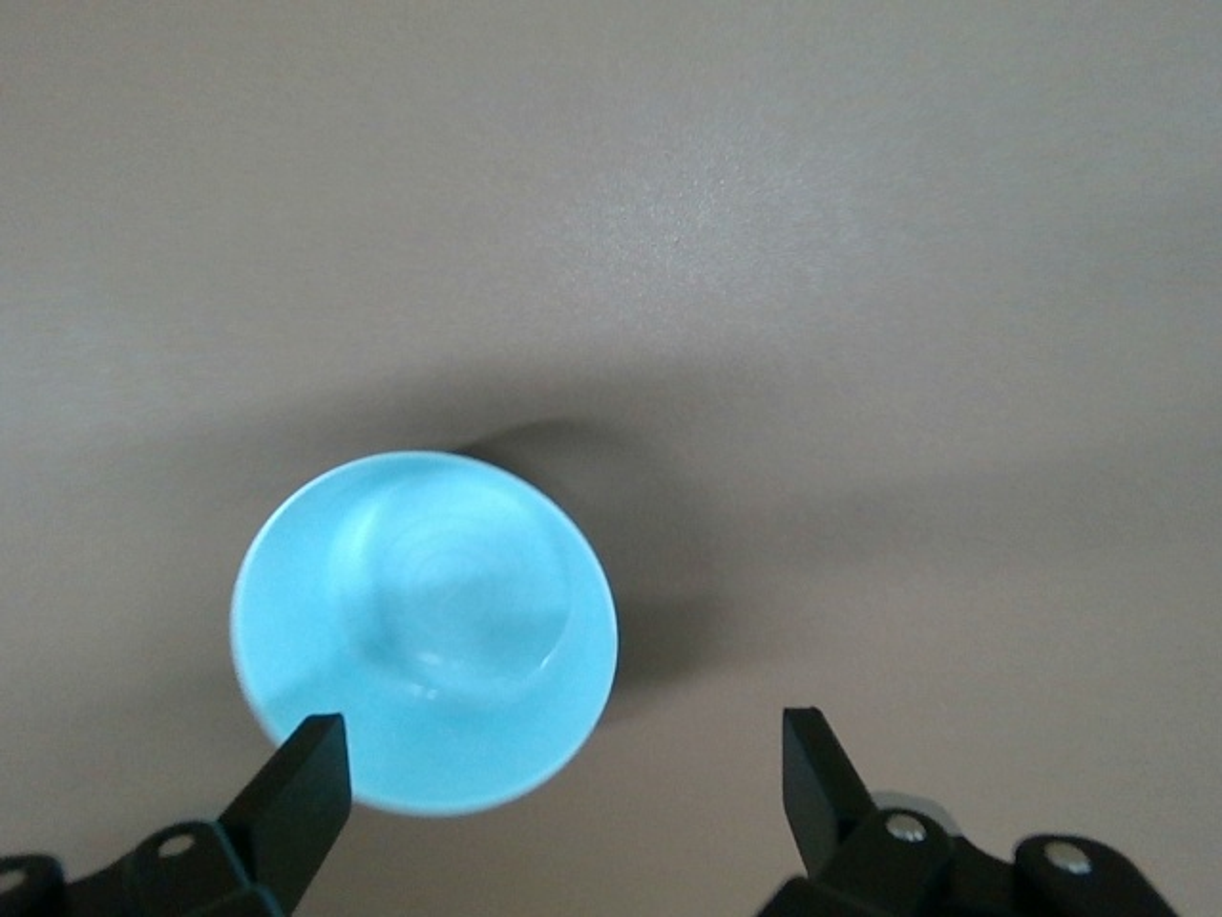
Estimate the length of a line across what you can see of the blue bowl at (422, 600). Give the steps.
Real size ≈ 12.3 cm
Opposite edges: (270, 520), (582, 740)
Size in the image = sqrt((582 - 270)^2 + (740 - 520)^2) = 382 px
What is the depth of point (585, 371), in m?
0.263
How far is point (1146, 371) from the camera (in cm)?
26.0
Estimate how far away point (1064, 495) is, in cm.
26.8
